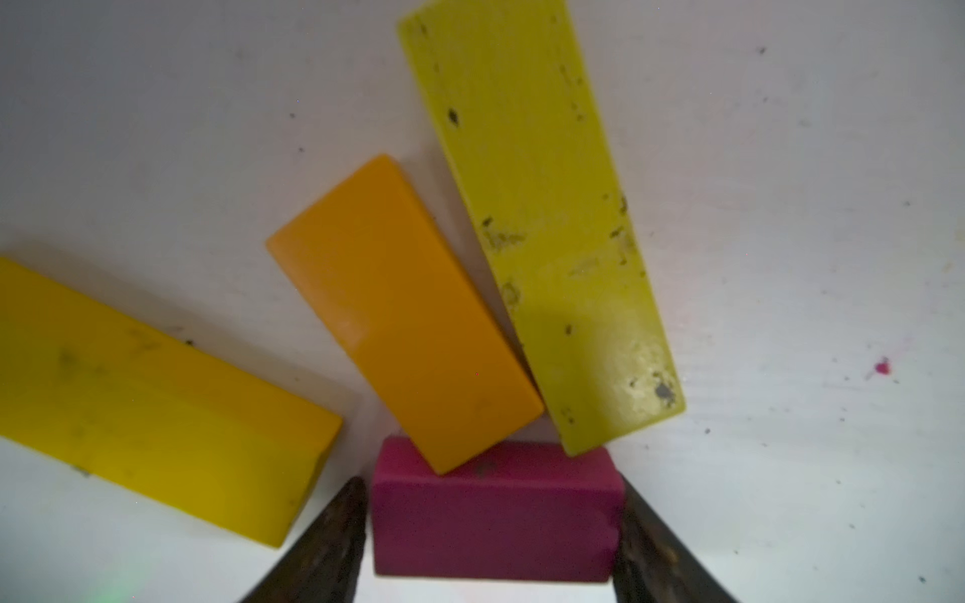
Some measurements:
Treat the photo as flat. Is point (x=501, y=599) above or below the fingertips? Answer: below
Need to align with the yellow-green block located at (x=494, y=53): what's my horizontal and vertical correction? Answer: right 0.2cm, then up 9.7cm
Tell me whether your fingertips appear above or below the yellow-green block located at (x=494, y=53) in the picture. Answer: below
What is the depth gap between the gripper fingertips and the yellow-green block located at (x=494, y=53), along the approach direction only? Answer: 1.1cm
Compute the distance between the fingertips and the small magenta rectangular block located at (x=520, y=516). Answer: 1.8cm
